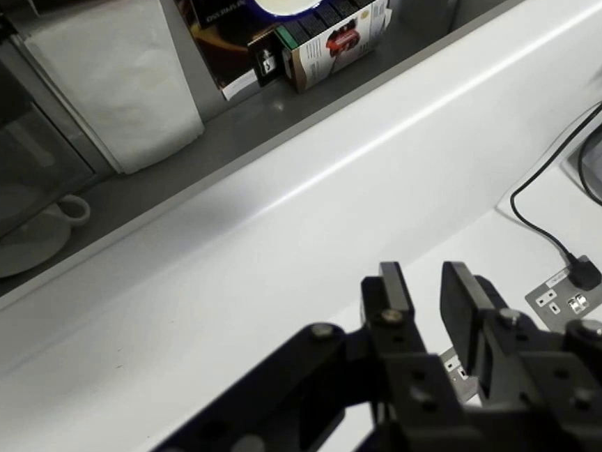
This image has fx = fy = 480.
Depth comparison between the point at (518,432) and the point at (253,52): which is farther?
=> My answer is the point at (253,52).
How far into the scene is the point at (493,340), counting from the camera?
=> I'd say 0.116m.
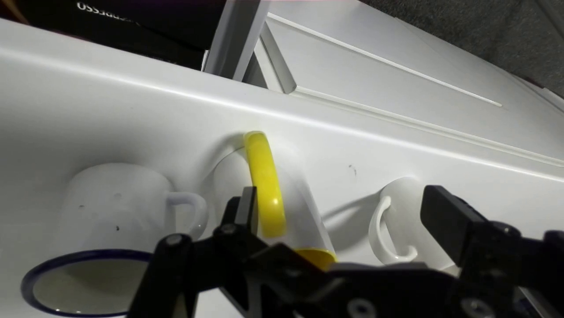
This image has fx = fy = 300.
Depth comparison between the point at (234,105) and the point at (358,305): which is farther?
=> My answer is the point at (234,105).
How far into the scene is the point at (63,20), counting from the camera?
=> I'd say 0.320m.
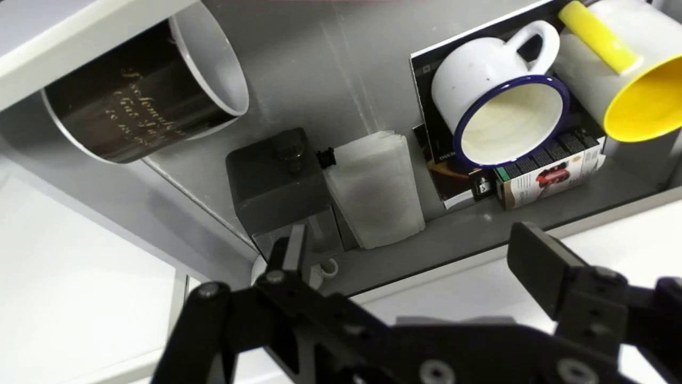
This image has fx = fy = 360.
Depth comparison between the point at (15,352) and the point at (144,121): which is farther?
=> My answer is the point at (15,352).
How far into the scene is the point at (399,137), counting from the camera?
=> I'd say 0.375m.
